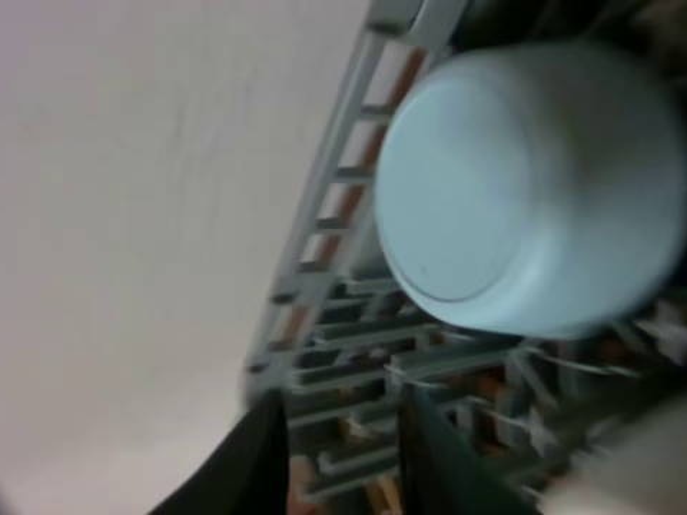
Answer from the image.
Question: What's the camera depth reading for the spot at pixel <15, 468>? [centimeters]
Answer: 62.7

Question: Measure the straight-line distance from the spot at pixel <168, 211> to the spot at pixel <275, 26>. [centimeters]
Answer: 16.7

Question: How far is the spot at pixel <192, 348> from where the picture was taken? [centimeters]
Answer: 54.3

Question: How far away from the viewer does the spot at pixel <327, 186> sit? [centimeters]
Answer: 25.6

